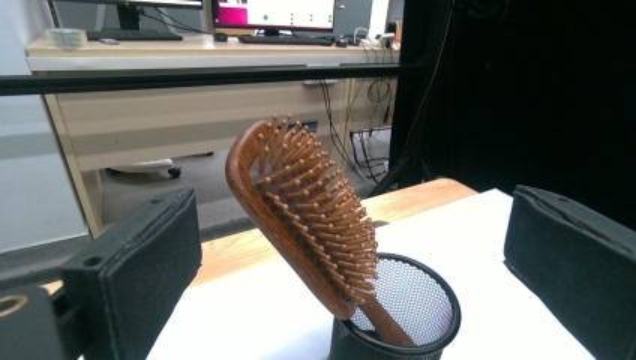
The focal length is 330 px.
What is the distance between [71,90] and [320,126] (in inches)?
40.51

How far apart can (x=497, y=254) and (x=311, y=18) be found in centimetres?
155.5

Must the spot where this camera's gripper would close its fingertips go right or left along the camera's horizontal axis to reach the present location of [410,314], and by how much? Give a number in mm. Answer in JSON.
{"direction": "right", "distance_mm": 62}

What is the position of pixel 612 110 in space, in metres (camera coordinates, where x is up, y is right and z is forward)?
(0.223, 0.941, 1.034)

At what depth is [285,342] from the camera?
29.8 centimetres

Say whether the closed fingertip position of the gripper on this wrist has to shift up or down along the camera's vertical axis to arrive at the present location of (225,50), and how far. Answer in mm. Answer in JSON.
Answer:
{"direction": "up", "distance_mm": 501}

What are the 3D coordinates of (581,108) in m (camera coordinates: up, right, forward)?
(0.244, 0.899, 1.106)

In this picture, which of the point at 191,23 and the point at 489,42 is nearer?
the point at 489,42

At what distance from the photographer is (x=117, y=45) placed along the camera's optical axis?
3.690 feet

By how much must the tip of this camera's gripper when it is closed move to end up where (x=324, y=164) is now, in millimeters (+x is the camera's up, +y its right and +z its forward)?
(17, -6, 78)

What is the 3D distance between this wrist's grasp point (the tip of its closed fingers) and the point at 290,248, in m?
0.07

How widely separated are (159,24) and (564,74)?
5.736 ft

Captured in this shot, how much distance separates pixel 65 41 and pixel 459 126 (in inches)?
59.46

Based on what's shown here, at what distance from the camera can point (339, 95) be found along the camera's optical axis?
5.178ft

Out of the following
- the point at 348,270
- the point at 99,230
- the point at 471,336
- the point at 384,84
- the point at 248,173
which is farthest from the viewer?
the point at 384,84

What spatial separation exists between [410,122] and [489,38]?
0.45m

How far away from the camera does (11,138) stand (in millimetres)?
1008

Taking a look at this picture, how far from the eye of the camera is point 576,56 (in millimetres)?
1080

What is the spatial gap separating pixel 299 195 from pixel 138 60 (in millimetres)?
1138

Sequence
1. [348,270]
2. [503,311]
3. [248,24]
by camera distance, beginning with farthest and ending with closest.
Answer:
[248,24] > [503,311] > [348,270]

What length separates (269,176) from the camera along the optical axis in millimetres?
167

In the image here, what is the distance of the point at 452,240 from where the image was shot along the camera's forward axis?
451mm

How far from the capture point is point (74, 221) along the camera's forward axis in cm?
121.2

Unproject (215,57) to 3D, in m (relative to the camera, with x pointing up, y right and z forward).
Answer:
(0.447, -0.379, 1.186)

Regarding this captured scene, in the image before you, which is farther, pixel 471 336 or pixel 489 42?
pixel 489 42

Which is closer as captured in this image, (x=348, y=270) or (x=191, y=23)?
(x=348, y=270)

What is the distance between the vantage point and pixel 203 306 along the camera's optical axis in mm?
327
